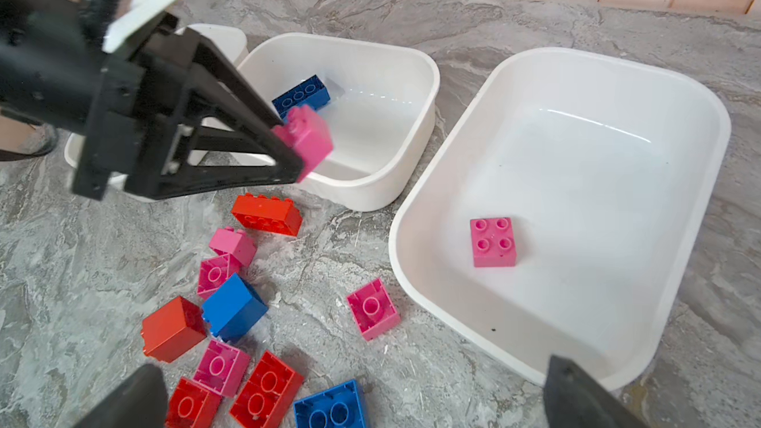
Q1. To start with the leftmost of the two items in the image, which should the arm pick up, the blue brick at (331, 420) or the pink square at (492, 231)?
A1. the blue brick

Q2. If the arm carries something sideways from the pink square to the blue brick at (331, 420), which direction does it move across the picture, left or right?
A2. left

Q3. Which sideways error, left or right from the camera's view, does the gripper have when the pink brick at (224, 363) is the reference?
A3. right

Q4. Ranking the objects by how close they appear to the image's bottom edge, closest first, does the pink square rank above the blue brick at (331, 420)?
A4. no

